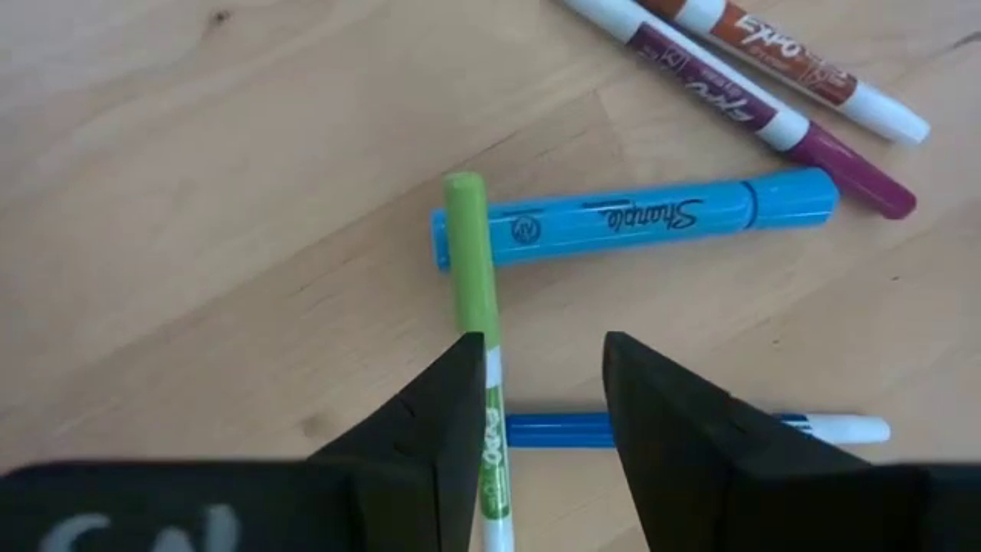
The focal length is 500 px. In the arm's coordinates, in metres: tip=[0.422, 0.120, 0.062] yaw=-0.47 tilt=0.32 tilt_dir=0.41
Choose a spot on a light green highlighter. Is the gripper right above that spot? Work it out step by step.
Light green highlighter: at (475, 292)
Spot straight below the gripper: (506, 329)
Gap right in the image: about -0.009 m
Gap up in the image: about 0.011 m
Image right, in the arm's axes = (cos(yaw), sin(yaw)) = (cos(-0.47), sin(-0.47)) = (0.892, -0.453)
Image up, in the arm's axes = (-sin(yaw), cos(yaw)) = (0.453, 0.892)
Move = gap right * image right + gap up * image up = -0.009 * (0.892, -0.453) + 0.011 * (0.453, 0.892) = (-0.003, 0.014) m
Goal = tip + move = (0.422, 0.120) + (-0.003, 0.014) = (0.419, 0.134) m
Length of the move = sqrt((-0.003)^2 + 0.014^2) = 0.014 m
Lined up (within 0.02 m)? 0.014 < 0.02, so yes
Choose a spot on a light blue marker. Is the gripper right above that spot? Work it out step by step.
Light blue marker: at (549, 227)
Spot straight below the gripper: (506, 329)
Gap right in the image: about 0.013 m
Gap up in the image: about 0.028 m
Image right, in the arm's axes = (cos(yaw), sin(yaw)) = (cos(-0.47), sin(-0.47)) = (0.892, -0.453)
Image up, in the arm's axes = (-sin(yaw), cos(yaw)) = (0.453, 0.892)
Move = gap right * image right + gap up * image up = 0.013 * (0.892, -0.453) + 0.028 * (0.453, 0.892) = (0.024, 0.019) m
Goal = tip + move = (0.422, 0.120) + (0.024, 0.019) = (0.446, 0.139) m
Length of the move = sqrt(0.024^2 + 0.019^2) = 0.031 m
Lined up (within 0.02 m)? 0.031 >= 0.02, so no
